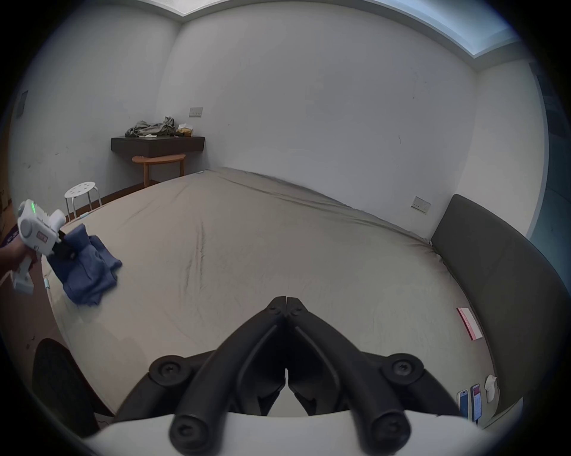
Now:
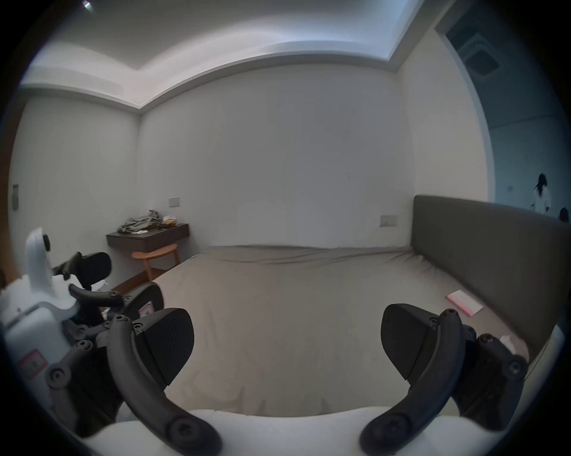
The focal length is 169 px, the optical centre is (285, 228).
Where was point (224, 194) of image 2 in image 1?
[256, 113]
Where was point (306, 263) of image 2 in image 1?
[328, 214]
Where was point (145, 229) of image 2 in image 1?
[155, 134]
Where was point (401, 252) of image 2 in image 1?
[421, 242]
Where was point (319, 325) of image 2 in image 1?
[340, 291]
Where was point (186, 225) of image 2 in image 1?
[202, 139]
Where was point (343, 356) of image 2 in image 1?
[363, 341]
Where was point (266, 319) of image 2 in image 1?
[275, 264]
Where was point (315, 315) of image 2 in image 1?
[335, 276]
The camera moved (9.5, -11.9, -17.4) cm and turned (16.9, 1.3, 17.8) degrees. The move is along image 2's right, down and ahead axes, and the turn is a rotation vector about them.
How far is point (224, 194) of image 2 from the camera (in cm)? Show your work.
Match in image 1: (256, 113)
Lens distortion: too large to triangulate
Depth ≈ 153.4 cm
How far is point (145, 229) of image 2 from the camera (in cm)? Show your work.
Match in image 1: (155, 134)
Lens distortion: too large to triangulate
Depth ≈ 138.5 cm
